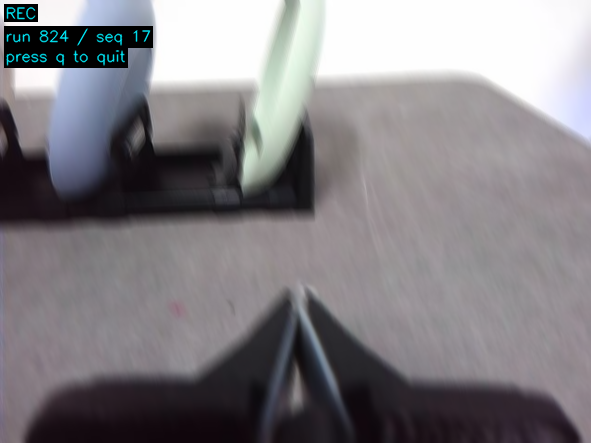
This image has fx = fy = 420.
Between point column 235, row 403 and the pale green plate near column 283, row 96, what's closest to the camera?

Point column 235, row 403.

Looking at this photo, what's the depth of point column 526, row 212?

15.1 in.

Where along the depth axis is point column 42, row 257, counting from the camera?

13.0 in.

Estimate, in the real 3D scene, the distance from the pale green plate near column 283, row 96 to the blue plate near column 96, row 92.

5.2 in.

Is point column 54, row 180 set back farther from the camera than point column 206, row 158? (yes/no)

No.

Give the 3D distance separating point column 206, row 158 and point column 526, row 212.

12.8 in.

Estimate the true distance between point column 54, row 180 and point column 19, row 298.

3.6 in.

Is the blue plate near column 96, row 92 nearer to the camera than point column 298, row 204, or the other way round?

The blue plate near column 96, row 92.

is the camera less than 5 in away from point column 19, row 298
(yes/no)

No.

